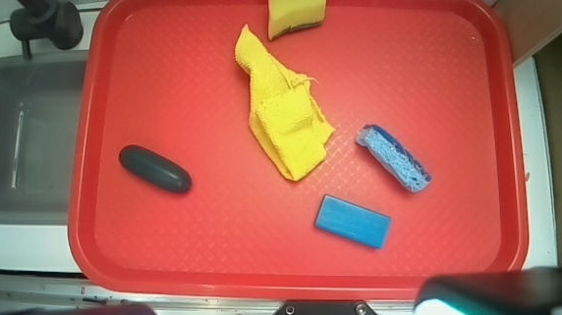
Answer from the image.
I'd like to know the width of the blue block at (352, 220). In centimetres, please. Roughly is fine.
3 centimetres.

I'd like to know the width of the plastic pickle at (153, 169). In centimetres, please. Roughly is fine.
3 centimetres.

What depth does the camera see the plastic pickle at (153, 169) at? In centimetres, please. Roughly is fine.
28 centimetres.

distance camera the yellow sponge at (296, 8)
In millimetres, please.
298 millimetres.

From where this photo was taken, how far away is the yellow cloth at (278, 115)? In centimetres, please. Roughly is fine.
27 centimetres.

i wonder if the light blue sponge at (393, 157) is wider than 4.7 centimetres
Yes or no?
No.

